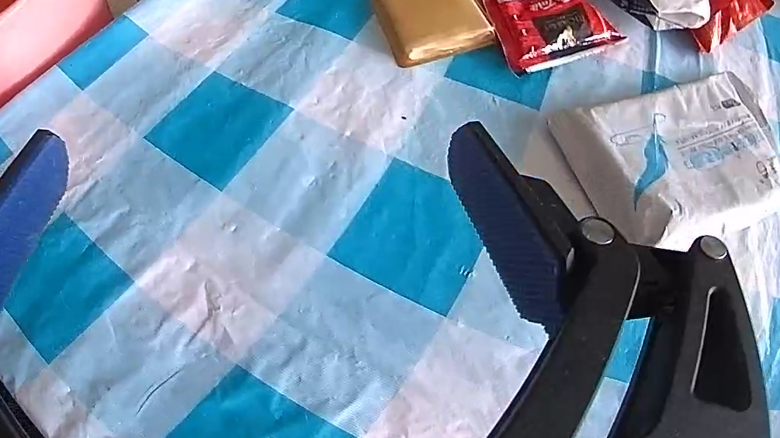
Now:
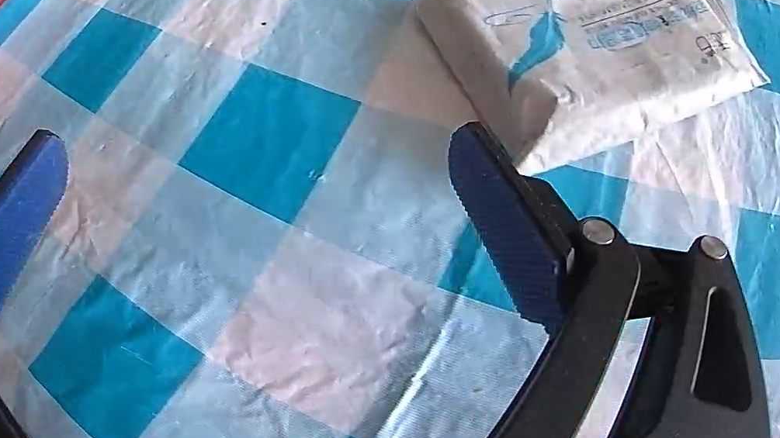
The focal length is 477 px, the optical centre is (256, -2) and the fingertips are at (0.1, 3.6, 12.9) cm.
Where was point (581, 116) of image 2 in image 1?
[685, 225]
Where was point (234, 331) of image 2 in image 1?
[391, 415]
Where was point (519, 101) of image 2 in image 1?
[642, 212]
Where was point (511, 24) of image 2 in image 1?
[630, 144]
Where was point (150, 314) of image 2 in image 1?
[302, 404]
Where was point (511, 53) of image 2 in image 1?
[634, 171]
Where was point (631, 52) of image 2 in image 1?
[713, 172]
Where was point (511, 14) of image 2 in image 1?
[628, 134]
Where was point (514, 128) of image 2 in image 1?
[637, 233]
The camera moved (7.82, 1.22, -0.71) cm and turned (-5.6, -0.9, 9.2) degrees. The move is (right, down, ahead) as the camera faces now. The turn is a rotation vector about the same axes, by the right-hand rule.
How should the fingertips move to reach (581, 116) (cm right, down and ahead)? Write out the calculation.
Same point in image 1: (685, 225)
Lens distortion: too large to triangulate
Estimated depth ≈ 12.4 cm
Right of the camera ≈ 10.5 cm
Down from the camera ≈ 3.8 cm
Offset = (right, down, depth) − fingertips = (10.5, 3.8, 12.4) − (0.1, 3.6, 12.9) = (10.4, 0.2, -0.5) cm
Between the fingers? no
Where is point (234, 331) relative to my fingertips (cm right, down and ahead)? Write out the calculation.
Same point in image 1: (391, 415)
Lens distortion: too large to triangulate
Estimated depth ≈ 13.2 cm
Right of the camera ≈ -0.8 cm
Down from the camera ≈ 11.3 cm
Offset = (right, down, depth) − fingertips = (-0.8, 11.3, 13.2) − (0.1, 3.6, 12.9) = (-0.9, 7.7, 0.3) cm
Between the fingers? no
